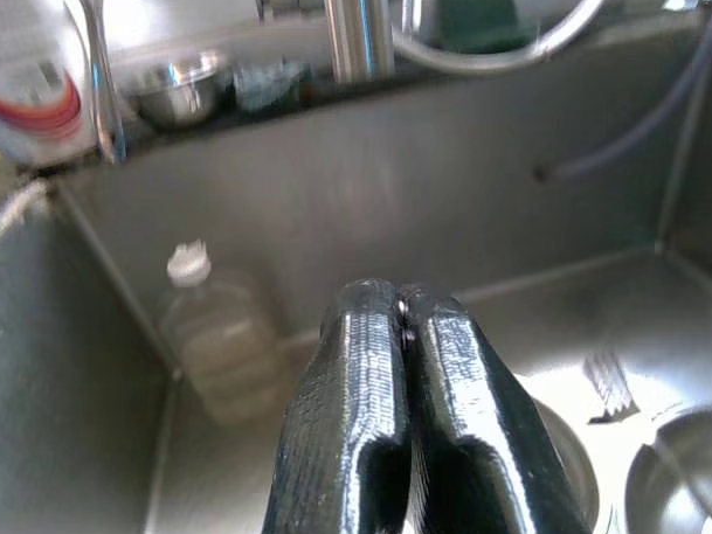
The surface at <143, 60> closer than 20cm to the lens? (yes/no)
No.
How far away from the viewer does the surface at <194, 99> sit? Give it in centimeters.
The surface at <194, 99> appears at a camera distance of 32.3cm.
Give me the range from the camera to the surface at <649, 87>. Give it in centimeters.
In this image, the depth of the surface at <649, 87> is roughly 36.9cm.
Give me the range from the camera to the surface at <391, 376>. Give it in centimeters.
The surface at <391, 376> is at a depth of 6.3cm.
